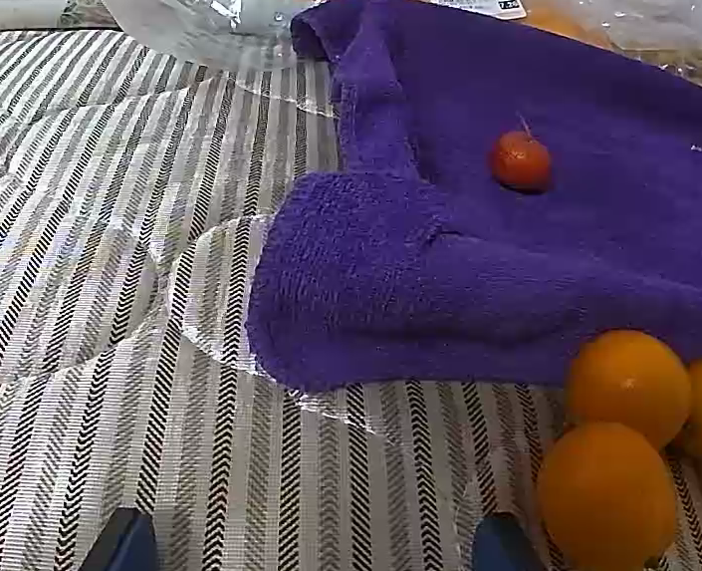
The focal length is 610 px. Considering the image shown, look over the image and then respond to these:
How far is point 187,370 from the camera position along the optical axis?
0.487 feet

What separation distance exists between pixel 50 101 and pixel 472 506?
232mm

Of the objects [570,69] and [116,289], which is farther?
[570,69]

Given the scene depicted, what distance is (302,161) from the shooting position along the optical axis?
224 millimetres

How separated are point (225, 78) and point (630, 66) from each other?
0.220 m

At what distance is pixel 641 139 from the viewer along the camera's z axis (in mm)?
303

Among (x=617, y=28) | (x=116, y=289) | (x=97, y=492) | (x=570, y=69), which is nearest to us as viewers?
(x=97, y=492)

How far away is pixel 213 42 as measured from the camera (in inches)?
11.57

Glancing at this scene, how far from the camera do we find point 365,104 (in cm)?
18.5

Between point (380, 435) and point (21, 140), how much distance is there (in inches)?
7.10

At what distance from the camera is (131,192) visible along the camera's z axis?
0.649 ft

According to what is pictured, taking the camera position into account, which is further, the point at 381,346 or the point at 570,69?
the point at 570,69

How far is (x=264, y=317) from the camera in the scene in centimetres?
14.2

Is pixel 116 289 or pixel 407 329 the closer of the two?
pixel 407 329

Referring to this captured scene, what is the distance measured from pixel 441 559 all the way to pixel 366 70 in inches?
6.49

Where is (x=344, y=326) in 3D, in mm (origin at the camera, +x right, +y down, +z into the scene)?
(-2, 9, 142)

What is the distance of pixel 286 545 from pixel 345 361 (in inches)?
1.83

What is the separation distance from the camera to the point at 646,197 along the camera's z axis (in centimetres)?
25.3

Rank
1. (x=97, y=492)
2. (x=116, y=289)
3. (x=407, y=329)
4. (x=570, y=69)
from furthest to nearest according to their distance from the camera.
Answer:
(x=570, y=69) → (x=116, y=289) → (x=407, y=329) → (x=97, y=492)

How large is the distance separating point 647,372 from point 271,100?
192 millimetres

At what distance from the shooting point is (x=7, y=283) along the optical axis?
159mm

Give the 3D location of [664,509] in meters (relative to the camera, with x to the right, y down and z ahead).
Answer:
(0.069, 0.046, 0.114)

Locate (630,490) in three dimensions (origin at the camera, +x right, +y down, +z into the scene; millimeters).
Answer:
(60, 41, 115)
